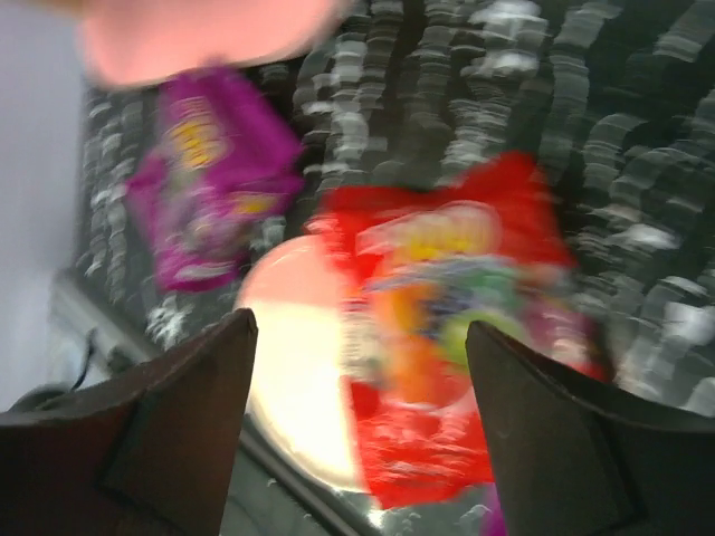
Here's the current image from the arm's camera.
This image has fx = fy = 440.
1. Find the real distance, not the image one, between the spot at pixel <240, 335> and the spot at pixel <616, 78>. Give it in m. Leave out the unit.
0.235
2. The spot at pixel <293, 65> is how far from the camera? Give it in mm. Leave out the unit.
361
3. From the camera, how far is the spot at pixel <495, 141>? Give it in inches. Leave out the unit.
10.7
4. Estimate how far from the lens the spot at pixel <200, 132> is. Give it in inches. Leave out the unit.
13.2
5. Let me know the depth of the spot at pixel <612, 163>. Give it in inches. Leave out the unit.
9.3
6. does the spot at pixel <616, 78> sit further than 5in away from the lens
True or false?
true
